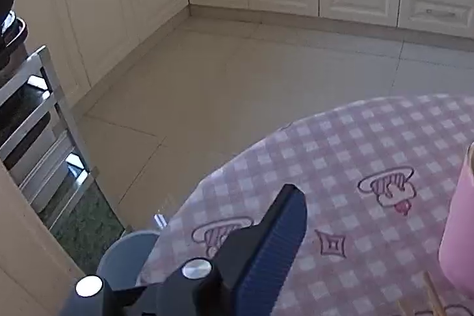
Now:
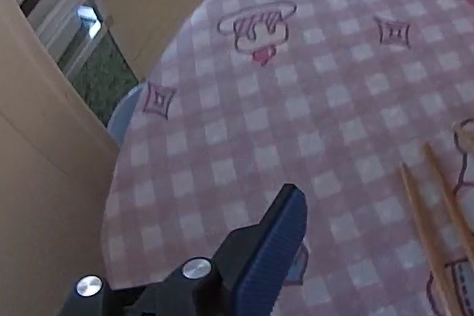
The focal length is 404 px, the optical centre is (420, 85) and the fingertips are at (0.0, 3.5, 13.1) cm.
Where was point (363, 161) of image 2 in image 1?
out of view
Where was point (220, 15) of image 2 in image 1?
[193, 226]
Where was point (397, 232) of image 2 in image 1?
out of view
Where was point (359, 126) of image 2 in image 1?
out of view
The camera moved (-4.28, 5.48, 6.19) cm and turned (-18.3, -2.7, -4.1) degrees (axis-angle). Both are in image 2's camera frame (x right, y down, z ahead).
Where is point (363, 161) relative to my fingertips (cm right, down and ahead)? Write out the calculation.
Same point in image 1: out of view, so can't triangulate
Depth by eye ≈ 20.0 cm
Right of the camera ≈ -2.9 cm
Down from the camera ≈ 3.9 cm
From the fingertips = (right, down, depth) − fingertips = (-2.9, 3.9, 20.0) − (0.0, 3.5, 13.1) = (-2.9, 0.4, 6.9) cm
Would the fingertips close on that exact spot? no
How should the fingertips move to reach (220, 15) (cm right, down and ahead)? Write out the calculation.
Same point in image 1: (193, 226)
Lens distortion: too large to triangulate
Depth by eye ≈ 24.4 cm
Right of the camera ≈ -13.4 cm
Down from the camera ≈ -4.6 cm
From the fingertips = (right, down, depth) − fingertips = (-13.4, -4.6, 24.4) − (0.0, 3.5, 13.1) = (-13.4, -8.1, 11.3) cm
Would the fingertips close on that exact spot? no
